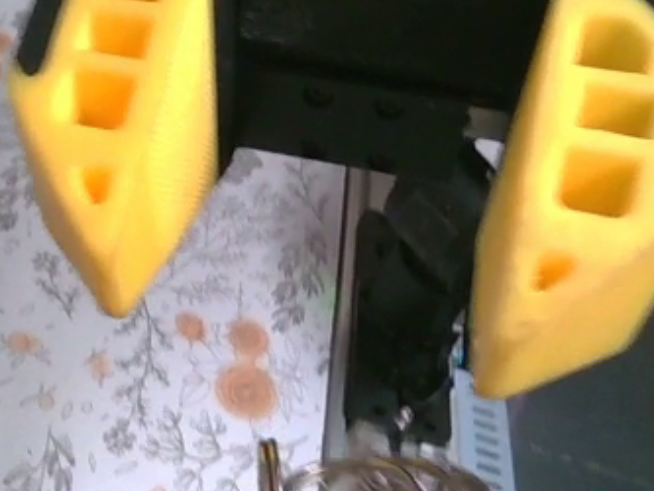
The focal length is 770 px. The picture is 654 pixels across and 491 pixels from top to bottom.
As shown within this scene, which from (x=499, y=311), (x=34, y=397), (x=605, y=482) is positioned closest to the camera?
(x=499, y=311)

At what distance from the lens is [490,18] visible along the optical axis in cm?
15.1

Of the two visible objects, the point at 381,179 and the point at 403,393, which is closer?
the point at 403,393

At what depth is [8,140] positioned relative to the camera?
1.753 ft

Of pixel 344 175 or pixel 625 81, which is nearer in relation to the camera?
pixel 625 81

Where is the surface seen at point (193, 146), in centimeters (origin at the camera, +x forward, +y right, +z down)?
(13.8, -2.4, -1.8)

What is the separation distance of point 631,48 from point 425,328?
0.40m

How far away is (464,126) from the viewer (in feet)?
0.55

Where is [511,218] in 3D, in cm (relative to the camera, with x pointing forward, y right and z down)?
(11.0, 2.6, -0.4)

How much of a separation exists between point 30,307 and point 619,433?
0.42 meters

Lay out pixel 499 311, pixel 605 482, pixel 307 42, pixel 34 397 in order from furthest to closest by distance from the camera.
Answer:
pixel 605 482
pixel 34 397
pixel 307 42
pixel 499 311

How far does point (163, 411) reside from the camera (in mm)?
438

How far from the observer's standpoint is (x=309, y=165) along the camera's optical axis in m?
0.64

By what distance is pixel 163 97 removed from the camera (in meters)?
0.12

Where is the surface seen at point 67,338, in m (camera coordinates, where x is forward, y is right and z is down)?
(0.446, -0.156, 0.056)

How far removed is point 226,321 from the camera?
0.50 meters

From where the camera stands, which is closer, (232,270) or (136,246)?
(136,246)

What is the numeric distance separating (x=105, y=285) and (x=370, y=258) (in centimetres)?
46.8

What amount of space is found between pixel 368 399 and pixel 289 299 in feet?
0.30

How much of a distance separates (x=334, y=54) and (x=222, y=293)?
36.6 cm

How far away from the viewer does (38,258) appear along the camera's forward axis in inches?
18.75

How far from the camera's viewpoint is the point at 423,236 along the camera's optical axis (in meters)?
0.46
